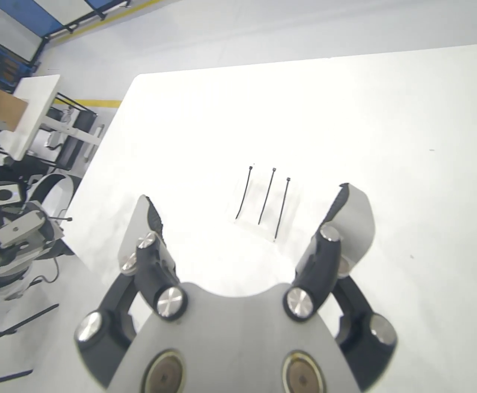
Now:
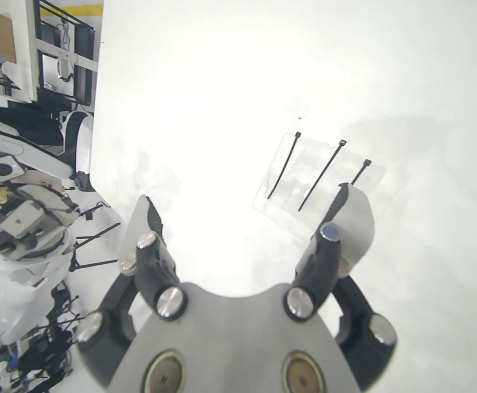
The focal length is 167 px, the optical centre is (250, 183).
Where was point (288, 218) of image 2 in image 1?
[250, 232]
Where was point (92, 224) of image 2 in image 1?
[16, 311]
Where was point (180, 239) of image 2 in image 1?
hidden
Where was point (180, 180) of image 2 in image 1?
[162, 215]
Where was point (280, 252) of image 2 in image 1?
[245, 263]
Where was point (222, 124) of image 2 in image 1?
[203, 169]
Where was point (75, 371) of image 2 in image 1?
out of view
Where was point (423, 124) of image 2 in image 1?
[317, 162]
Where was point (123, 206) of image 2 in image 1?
[92, 252]
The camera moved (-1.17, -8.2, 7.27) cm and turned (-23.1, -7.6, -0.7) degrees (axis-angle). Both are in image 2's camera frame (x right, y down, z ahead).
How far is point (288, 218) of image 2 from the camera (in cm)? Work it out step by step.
Same point in image 1: (250, 232)
Lens distortion: small
Corrected for the turn = (250, 232) rotated by (23.1, 7.6, 0.7) degrees = (272, 163)
Disparity in y = 163 - 218 = -55 px
Pixels from centre = 163 - 183 = -20 px
Depth = (focal length * move down - pixels from centre * move ahead) / disparity = (167 * (-8.2) - (-20) * 7.27) / (-55) = (-1369.4 - (-145.4)) / (-55) = -1224 / (-55) = 22.3 cm
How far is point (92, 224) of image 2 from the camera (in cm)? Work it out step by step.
Same point in image 1: (16, 311)
Lens distortion: too large to triangulate
Depth ≈ 234.4 cm
